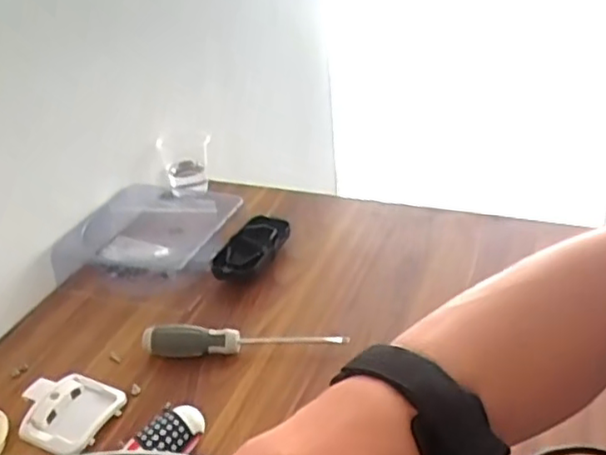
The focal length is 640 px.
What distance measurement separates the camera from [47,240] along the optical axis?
730 mm

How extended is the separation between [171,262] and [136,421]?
9.33 inches

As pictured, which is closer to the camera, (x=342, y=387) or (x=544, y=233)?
(x=342, y=387)

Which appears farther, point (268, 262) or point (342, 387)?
point (268, 262)

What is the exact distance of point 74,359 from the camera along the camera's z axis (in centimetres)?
62.1

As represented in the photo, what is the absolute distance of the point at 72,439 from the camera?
51.7 cm

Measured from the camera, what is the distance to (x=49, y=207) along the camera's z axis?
735 millimetres

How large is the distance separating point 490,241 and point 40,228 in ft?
1.71

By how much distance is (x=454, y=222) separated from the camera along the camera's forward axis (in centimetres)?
78.5

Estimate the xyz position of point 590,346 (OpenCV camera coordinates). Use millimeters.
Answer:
(141, 58, 313)

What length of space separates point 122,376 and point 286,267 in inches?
8.92

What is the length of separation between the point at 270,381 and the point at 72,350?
20.7 cm

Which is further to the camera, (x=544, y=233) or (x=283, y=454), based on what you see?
(x=544, y=233)

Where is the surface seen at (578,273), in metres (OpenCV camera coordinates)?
(0.135, 0.023, 0.313)

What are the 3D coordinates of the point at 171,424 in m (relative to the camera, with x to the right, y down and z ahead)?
(-0.100, 0.150, 0.487)

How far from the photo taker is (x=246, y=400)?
565 mm

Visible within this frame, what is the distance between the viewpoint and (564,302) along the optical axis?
1.013 ft

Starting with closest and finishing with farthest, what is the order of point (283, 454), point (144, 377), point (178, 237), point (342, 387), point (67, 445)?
point (283, 454), point (342, 387), point (67, 445), point (144, 377), point (178, 237)

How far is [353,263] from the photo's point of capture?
736 mm

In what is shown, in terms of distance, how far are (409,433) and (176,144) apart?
0.76 m

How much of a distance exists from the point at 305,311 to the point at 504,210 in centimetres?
103.4

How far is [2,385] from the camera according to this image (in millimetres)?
596

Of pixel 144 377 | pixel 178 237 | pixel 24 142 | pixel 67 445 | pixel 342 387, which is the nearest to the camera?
pixel 342 387
